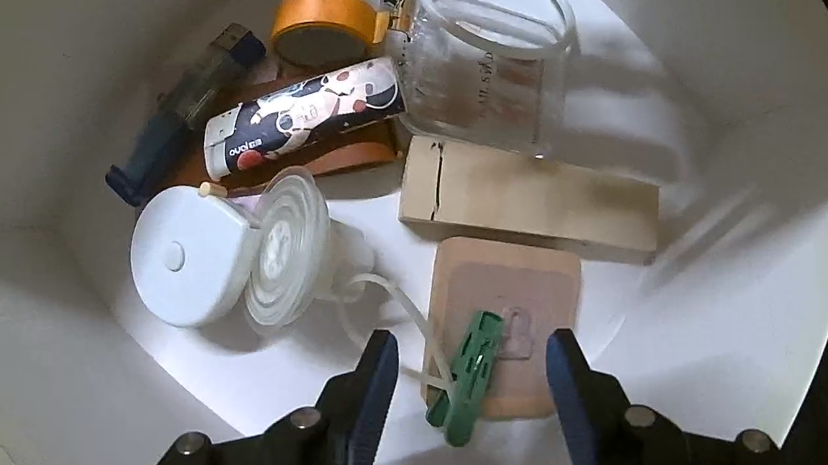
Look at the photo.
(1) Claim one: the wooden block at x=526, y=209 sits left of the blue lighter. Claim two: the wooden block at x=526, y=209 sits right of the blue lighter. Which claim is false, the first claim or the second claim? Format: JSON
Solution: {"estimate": "the first claim"}
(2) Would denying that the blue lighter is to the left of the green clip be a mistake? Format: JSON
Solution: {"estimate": "yes"}
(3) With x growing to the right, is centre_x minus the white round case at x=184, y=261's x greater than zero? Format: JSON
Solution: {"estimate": "yes"}
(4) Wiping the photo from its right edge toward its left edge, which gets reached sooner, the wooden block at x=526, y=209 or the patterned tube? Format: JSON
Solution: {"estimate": "the wooden block"}
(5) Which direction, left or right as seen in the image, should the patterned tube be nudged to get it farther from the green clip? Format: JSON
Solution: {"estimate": "left"}
